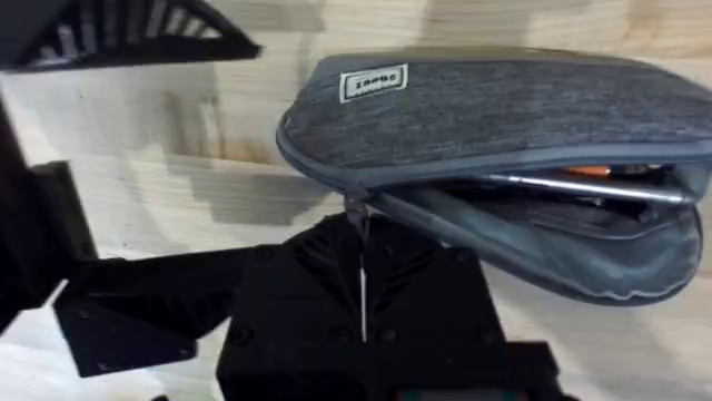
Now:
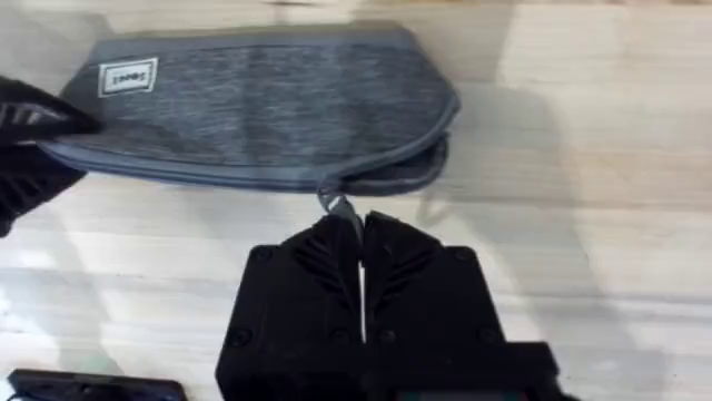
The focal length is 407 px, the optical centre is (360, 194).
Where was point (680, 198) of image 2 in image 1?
out of view
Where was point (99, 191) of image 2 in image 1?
[281, 226]
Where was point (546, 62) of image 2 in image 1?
out of view
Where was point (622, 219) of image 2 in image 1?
out of view
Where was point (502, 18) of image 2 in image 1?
out of view
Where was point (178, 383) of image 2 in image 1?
out of view
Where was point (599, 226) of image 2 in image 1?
out of view
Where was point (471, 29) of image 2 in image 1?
out of view
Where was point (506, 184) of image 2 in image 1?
out of view
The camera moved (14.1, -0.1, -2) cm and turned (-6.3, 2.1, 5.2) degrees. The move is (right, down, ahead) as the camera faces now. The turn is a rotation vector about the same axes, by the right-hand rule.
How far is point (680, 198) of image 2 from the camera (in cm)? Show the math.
In image 1: out of view, so can't triangulate
Depth by eye ≈ 28.9 cm
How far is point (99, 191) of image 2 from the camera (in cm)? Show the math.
In image 1: (281, 226)
Lens distortion: small
Without the rotation = (281, 226) rotated by (6.3, -2.1, -5.2) degrees = (267, 189)
Parallax in x = 267 - 99 = 168 px
Pixels from centre = 267 - 360 = -93 px
Depth = (focal length × move right - pixels from centre × move ahead) / parallax = (407 × 14.1 - (-93) × (-2)) / 168 = (5738.7 - 186) / 168 = 5552.7 / 168 = 33.1 cm
